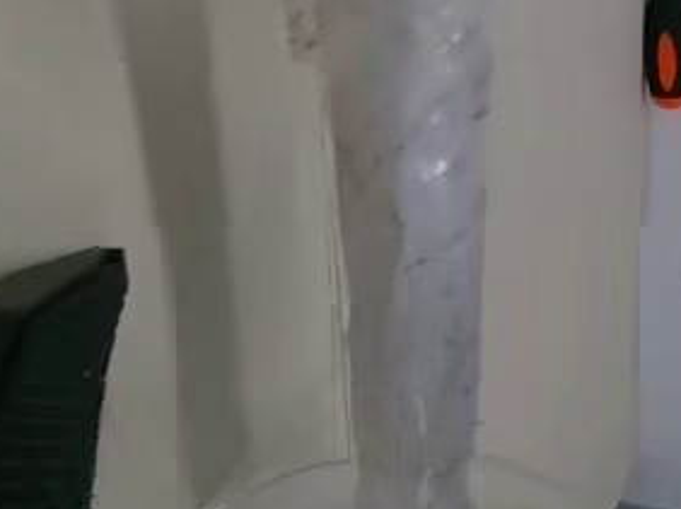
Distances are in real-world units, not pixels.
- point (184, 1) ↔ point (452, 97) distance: 4 centimetres.
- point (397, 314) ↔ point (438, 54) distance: 3 centimetres.
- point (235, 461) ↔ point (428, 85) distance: 7 centimetres.
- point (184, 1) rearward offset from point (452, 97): 3 centimetres.
